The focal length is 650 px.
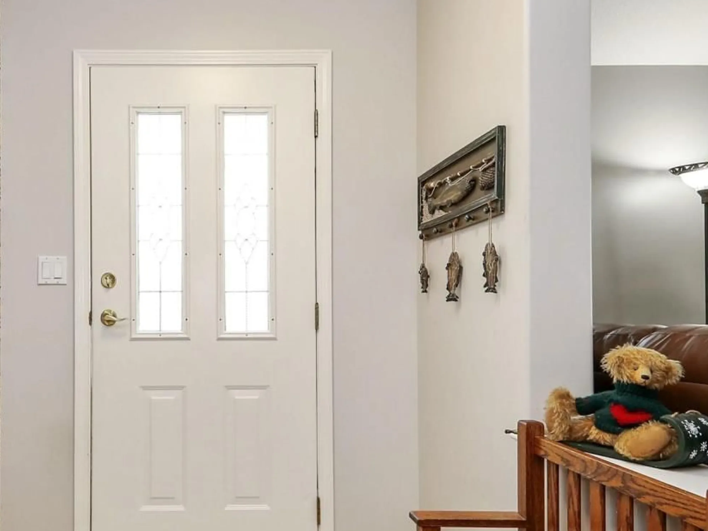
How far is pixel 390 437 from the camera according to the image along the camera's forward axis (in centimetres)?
284

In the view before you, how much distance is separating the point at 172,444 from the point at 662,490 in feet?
6.35

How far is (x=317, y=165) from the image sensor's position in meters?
2.85

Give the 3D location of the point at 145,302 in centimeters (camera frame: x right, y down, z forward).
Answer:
(-89, 16, 267)

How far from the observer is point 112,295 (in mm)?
2639

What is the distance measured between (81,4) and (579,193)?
6.98 feet

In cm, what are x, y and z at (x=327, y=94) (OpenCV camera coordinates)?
(-13, -73, 286)

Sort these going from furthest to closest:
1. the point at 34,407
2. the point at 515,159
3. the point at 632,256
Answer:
1. the point at 632,256
2. the point at 34,407
3. the point at 515,159

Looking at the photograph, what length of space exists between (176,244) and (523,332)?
4.85 ft

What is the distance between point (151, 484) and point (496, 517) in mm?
1565

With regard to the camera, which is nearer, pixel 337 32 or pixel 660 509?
pixel 660 509

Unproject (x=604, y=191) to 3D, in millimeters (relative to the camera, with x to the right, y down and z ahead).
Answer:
(1219, -360, 3616)

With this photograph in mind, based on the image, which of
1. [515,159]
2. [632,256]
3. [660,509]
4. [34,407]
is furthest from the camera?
[632,256]

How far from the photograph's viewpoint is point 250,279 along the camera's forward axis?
2.77 metres

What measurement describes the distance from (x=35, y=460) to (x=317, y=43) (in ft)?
7.06

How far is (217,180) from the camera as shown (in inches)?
108

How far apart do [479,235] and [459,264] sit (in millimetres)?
165

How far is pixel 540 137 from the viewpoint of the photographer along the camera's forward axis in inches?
76.2

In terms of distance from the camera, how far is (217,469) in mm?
2680

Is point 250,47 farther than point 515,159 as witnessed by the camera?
Yes

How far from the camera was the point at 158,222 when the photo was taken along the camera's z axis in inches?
106

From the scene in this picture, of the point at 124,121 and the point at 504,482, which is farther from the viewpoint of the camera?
the point at 124,121

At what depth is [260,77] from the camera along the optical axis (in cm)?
283
